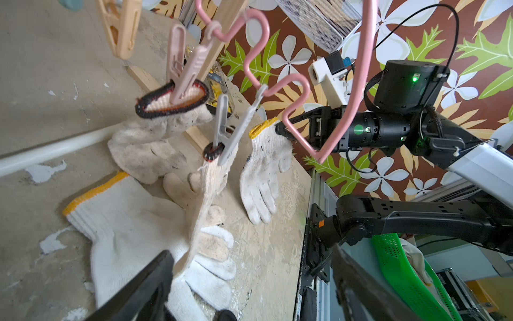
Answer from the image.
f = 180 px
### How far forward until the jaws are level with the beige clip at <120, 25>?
about 0.094 m

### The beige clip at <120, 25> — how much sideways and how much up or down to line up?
left 0.098 m and up 0.110 m

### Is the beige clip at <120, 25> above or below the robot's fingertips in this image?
above

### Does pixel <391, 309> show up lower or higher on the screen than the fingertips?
lower

